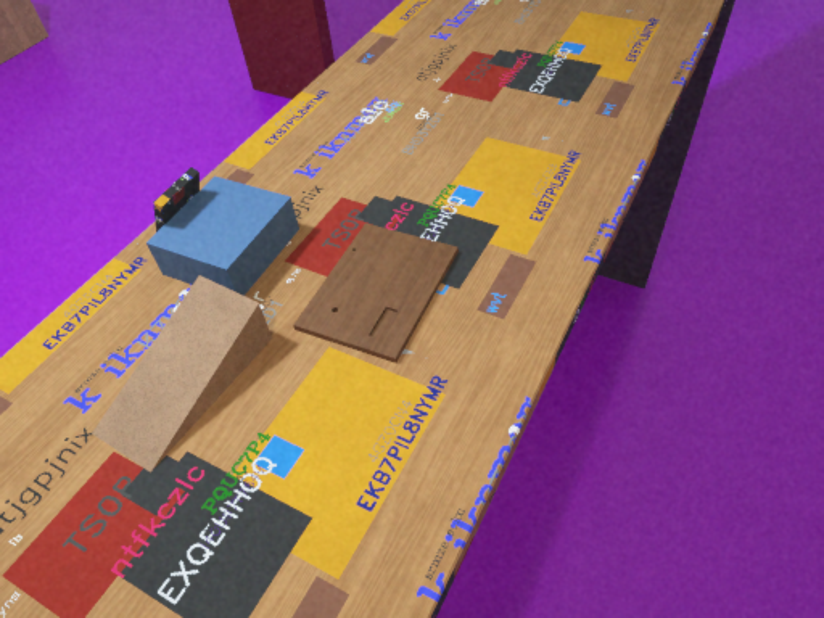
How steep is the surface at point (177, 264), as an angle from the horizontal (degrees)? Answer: Approximately 90 degrees
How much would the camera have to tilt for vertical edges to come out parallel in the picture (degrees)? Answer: Approximately 49 degrees
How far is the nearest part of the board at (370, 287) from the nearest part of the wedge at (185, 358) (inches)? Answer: Approximately 1 inch
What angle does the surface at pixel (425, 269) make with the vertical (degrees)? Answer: Approximately 90 degrees
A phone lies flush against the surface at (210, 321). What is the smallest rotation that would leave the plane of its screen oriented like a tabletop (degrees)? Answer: Approximately 18 degrees
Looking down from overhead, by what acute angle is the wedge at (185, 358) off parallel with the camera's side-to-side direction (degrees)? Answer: Approximately 59 degrees
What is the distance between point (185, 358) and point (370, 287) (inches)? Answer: Approximately 8 inches
